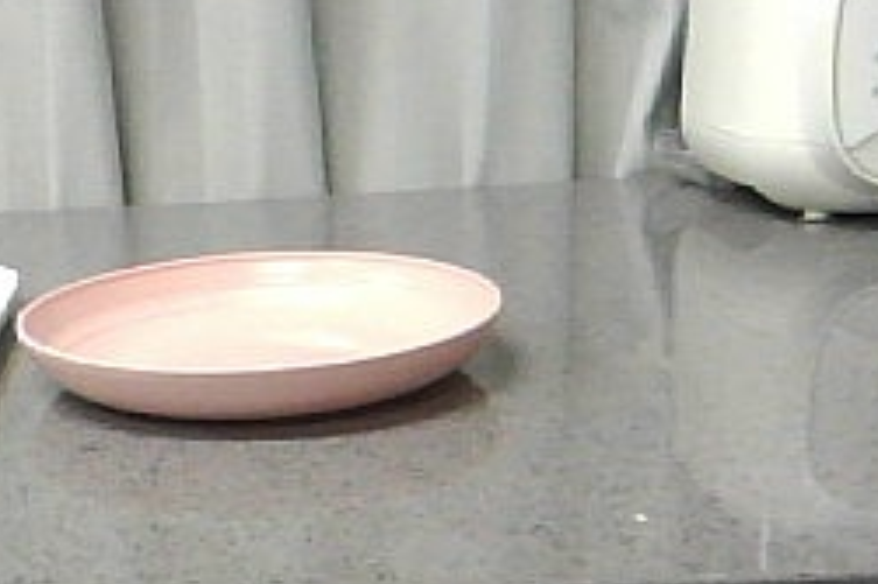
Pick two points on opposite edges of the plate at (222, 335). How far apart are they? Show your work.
Physical size ≈ 19.0 cm
Opposite edges: (19, 335), (484, 335)
Size in pixels = 484 − 19 = 465 px
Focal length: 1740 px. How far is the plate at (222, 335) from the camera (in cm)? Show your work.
Distance from the camera = focal length × physical size ÷ size in pixels = 1740 × 19.0 ÷ 465 = 71.1 cm
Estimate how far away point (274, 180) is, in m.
1.10
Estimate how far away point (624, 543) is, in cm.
52.9
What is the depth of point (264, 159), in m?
1.10
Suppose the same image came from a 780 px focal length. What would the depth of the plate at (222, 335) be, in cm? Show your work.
Distance from the camera = focal length × physical size ÷ size in pixels = 780 × 19.0 ÷ 465 = 31.9 cm
